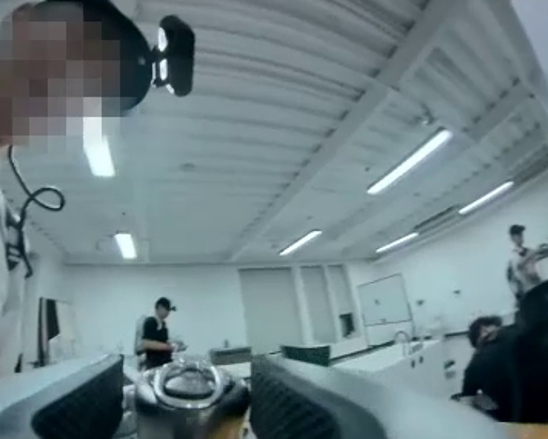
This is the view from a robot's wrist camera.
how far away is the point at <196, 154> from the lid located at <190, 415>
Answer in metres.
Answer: The lid located at <190, 415> and the point at <196, 154> sit about 2.468 metres from each other.
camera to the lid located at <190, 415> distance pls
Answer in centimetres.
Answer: The z-distance from the camera to the lid located at <190, 415> is 6.3 centimetres.
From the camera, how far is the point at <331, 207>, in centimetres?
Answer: The camera sees the point at <331, 207> at a depth of 394.2 centimetres.
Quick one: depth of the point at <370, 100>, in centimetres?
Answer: The point at <370, 100> sits 204.5 centimetres from the camera.
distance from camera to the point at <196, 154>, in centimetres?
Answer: Along the camera's viewing axis, the point at <196, 154> is 229.0 centimetres out.
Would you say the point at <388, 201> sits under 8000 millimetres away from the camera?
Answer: yes
